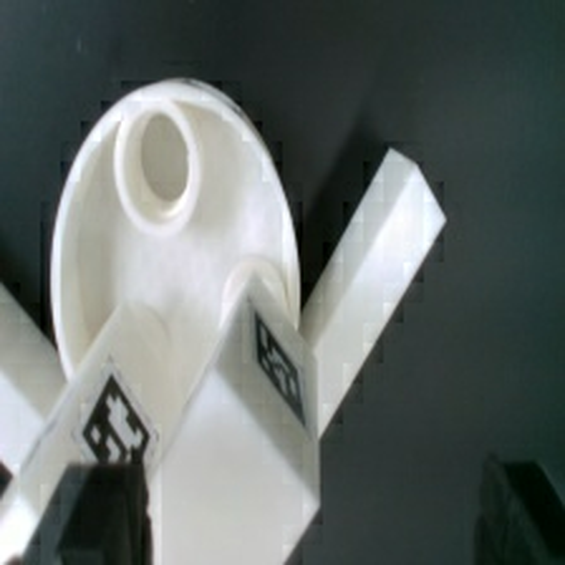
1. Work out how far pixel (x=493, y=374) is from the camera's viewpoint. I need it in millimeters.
230 mm
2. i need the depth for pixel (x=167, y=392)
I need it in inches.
6.6 in
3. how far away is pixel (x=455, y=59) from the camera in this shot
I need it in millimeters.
195 mm
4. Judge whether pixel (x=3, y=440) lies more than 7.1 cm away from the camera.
yep
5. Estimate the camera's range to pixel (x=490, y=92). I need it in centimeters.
20.0 cm
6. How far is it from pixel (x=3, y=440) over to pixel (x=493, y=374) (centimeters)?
24.6 cm
